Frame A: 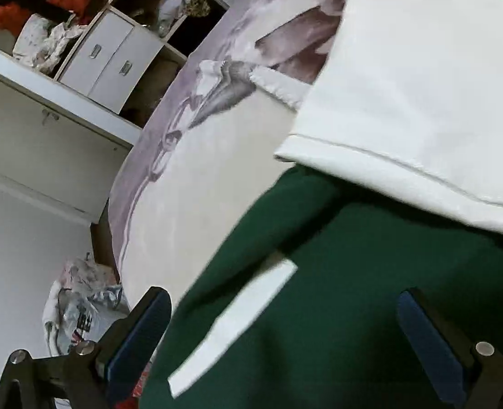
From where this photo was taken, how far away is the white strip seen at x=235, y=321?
19.1 cm
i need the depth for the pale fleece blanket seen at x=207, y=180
30.2 cm
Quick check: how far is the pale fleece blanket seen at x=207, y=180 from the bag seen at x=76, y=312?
95.1 cm
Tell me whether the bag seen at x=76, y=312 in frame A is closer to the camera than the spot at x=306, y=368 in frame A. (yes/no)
no
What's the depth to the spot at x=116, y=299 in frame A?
104.8 cm
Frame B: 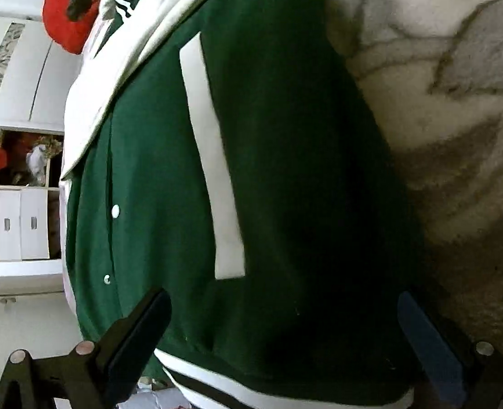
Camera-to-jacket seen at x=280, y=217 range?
11.9 cm
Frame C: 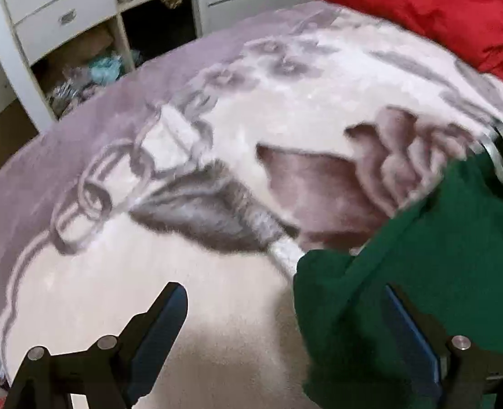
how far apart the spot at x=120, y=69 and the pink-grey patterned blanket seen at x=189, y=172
116.0 cm
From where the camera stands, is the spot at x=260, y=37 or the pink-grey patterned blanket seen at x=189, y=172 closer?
the pink-grey patterned blanket seen at x=189, y=172
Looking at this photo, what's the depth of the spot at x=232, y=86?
45.2 cm
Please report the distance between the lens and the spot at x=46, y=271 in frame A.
171.7 cm
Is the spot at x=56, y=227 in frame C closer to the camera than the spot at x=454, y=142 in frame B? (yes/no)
no
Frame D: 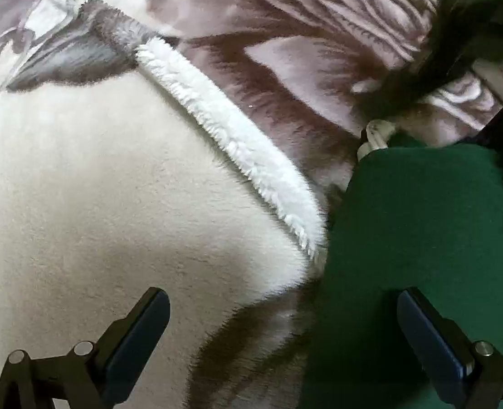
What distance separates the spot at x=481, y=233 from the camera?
10.4 cm
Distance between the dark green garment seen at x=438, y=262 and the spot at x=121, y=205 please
18.2 cm
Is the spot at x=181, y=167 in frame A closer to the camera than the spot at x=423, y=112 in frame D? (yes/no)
no
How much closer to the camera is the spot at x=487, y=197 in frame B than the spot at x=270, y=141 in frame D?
8.9 cm
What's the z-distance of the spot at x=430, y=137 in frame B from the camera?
9.3 cm
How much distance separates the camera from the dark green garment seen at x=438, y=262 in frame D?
10.7 cm
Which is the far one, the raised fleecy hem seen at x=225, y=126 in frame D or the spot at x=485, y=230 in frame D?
the raised fleecy hem seen at x=225, y=126 in frame D
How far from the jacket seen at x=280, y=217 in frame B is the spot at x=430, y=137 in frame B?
7.2 cm
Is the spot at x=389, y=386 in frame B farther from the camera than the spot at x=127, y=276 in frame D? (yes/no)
no
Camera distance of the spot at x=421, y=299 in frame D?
8.8 cm
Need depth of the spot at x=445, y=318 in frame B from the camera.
7.2 cm
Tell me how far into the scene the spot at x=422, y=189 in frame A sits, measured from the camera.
11.1 cm
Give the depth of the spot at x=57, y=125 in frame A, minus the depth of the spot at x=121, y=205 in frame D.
189.6 cm
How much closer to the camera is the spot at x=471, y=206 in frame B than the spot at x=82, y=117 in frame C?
37.3 cm
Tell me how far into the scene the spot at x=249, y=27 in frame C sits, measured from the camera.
62.6 cm
